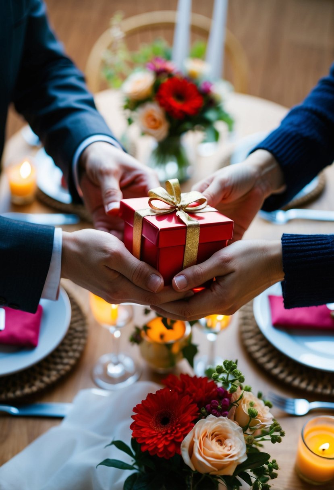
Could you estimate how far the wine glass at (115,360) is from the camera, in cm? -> 111.3 centimetres
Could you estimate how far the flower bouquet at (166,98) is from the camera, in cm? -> 137.6 centimetres
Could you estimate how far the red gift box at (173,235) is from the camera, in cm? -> 94.6 centimetres
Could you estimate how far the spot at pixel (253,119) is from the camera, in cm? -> 168.0 centimetres
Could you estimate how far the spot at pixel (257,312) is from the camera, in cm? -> 116.4 centimetres
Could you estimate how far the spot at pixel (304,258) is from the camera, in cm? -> 103.5 centimetres
